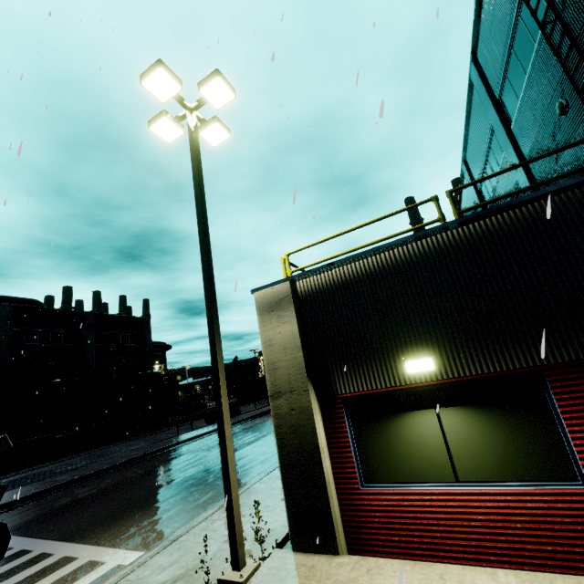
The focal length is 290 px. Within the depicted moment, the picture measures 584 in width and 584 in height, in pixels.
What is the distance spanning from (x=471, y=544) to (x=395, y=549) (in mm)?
1134

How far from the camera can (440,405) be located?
4.83m

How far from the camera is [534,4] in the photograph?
8.30 m

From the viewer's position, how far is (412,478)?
4.84 meters

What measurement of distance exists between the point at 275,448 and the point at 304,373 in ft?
35.1

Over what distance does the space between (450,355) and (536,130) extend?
404 inches

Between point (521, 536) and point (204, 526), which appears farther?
point (204, 526)

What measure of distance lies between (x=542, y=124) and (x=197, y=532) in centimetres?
1530

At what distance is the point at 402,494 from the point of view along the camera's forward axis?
15.6ft

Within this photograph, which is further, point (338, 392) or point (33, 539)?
point (33, 539)

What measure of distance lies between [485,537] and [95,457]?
90.5 feet

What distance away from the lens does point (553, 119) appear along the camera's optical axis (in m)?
8.88

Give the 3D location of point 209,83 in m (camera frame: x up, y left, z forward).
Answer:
(4.91, 1.95, 6.88)

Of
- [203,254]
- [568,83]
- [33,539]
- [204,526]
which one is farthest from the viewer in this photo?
[33,539]

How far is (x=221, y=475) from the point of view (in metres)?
11.5

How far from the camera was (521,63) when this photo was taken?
32.4 ft

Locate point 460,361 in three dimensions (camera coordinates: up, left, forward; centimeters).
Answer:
(-112, -270, 469)

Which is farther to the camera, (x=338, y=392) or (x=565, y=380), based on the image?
(x=338, y=392)

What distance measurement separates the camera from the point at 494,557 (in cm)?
412

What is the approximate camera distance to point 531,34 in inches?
349

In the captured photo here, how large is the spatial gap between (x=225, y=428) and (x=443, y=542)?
12.6 feet

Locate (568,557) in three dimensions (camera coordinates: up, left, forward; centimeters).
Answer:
(-344, -359, 379)

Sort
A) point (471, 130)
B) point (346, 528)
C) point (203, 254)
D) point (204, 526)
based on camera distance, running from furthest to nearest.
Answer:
point (471, 130)
point (204, 526)
point (203, 254)
point (346, 528)
